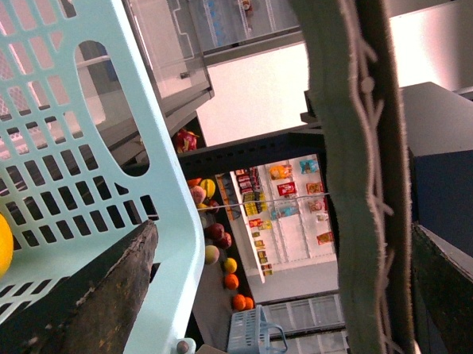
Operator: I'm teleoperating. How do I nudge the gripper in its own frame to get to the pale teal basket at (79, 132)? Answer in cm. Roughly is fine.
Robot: 16 left, then 4 down, then 18 forward
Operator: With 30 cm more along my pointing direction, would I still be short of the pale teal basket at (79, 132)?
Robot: No
